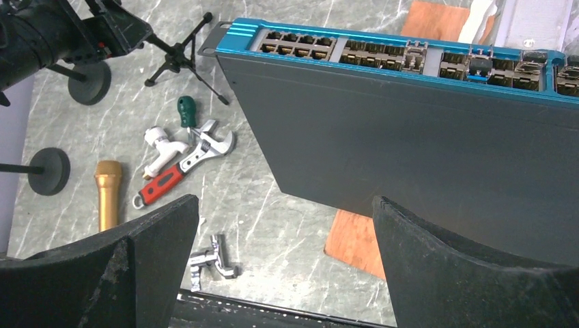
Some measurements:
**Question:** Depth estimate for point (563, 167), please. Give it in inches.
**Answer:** Around 8.4 in.

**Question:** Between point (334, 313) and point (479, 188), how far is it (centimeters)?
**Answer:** It comes to 31.4 cm.

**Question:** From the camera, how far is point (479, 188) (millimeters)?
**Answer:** 276 mm, roughly.

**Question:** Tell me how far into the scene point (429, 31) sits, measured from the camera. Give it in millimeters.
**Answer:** It's about 470 mm away.

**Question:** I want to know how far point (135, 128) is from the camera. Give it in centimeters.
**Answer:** The camera is 62.2 cm from point (135, 128).

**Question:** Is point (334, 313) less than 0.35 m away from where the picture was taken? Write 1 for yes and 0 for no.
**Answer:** 0

